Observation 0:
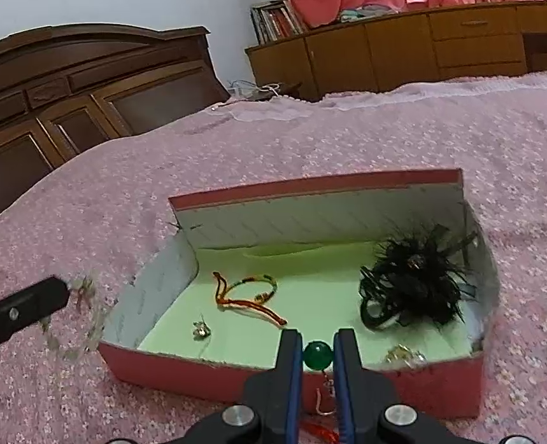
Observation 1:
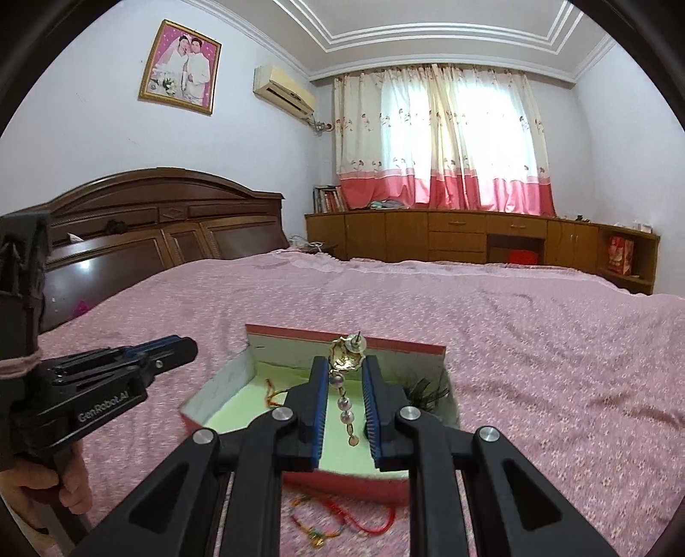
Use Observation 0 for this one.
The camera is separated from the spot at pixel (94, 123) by 122 cm.
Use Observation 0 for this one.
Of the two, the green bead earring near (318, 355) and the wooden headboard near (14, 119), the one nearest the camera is the green bead earring.
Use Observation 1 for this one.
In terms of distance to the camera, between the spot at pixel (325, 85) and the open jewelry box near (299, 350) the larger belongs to the spot at pixel (325, 85).
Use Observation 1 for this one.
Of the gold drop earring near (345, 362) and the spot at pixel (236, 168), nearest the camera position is the gold drop earring near (345, 362).
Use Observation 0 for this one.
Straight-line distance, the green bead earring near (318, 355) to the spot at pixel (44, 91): 138 cm.
